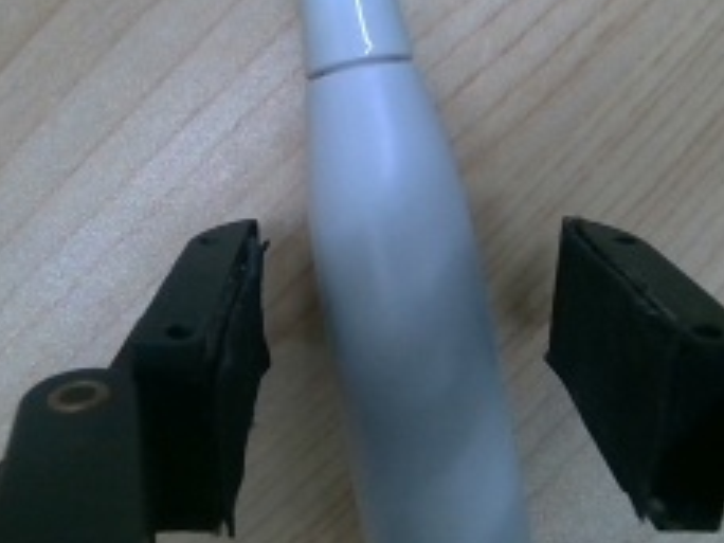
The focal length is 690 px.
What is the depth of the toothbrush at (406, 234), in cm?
9.1
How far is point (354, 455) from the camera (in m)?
0.092
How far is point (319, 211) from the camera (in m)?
0.090
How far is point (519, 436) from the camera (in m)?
0.117
